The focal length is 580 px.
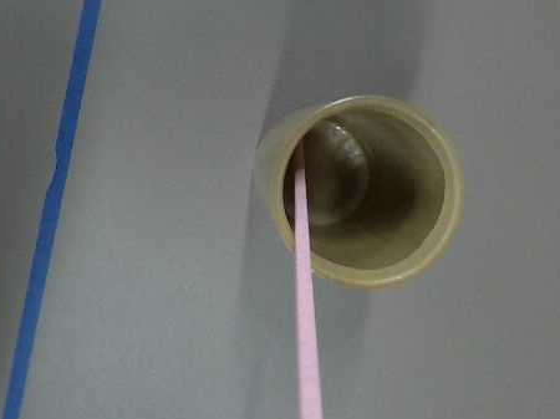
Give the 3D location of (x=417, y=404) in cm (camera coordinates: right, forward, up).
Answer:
(9.2, 39.7, -13.1)

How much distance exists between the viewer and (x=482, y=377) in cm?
40.0

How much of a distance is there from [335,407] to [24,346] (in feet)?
0.667

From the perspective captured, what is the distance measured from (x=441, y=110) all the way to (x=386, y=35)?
60 mm

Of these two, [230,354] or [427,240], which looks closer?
[427,240]

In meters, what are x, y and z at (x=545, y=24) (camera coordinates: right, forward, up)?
(0.173, 0.372, 0.121)

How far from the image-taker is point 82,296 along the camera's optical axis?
360 mm

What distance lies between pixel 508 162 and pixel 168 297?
0.781 ft

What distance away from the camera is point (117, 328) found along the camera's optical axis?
0.366 meters

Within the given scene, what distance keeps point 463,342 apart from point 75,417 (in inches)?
10.15

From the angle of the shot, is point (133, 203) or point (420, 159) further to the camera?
point (133, 203)

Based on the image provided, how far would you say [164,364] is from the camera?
372mm

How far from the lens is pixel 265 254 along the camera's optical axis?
37.1 cm

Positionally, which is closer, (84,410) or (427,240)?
(427,240)

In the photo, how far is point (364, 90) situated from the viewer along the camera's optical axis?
1.194ft

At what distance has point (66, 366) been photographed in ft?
1.196

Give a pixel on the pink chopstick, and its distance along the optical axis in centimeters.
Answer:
(303, 303), 20.3 centimeters

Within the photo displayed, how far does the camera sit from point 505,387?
403mm
